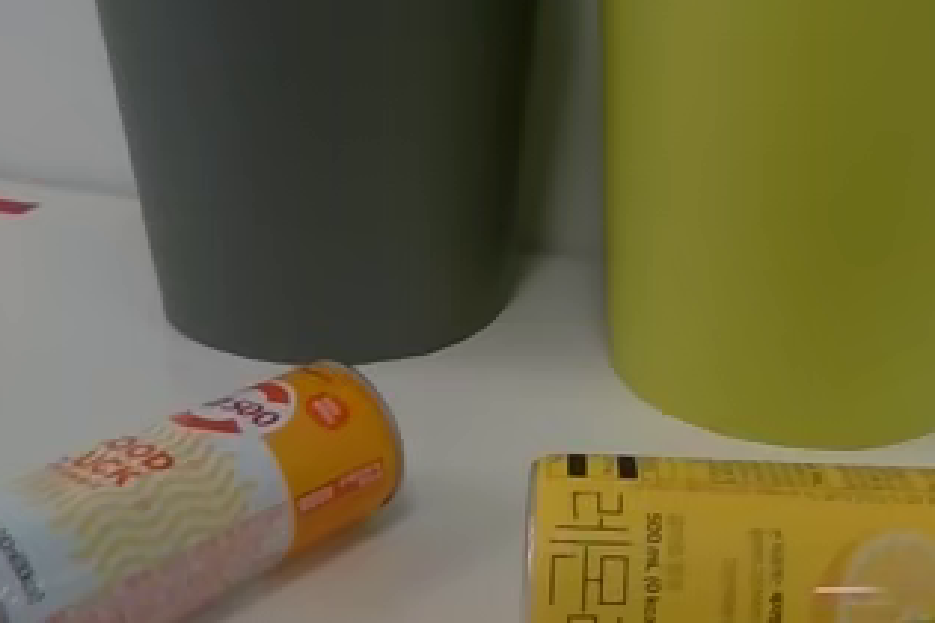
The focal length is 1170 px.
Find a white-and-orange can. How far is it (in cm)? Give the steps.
Position in the image: (146, 526)
Edges: (117, 436), (196, 612)
Span in the image = √((196 − 117)² + (612 − 436)²) = 193 px
True span ≈ 5.4 cm
Depth = focal length × true span ÷ span in the image = 1170 × 5.4 ÷ 193 = 32.7 cm
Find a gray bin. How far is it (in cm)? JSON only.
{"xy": [304, 34], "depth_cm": 41.7}
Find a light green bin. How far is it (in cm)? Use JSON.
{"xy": [847, 96], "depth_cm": 38.2}
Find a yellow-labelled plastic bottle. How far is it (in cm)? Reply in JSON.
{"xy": [886, 585], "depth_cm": 29.0}
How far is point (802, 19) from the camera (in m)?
0.370
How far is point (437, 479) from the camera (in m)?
0.417
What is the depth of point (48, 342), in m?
0.490
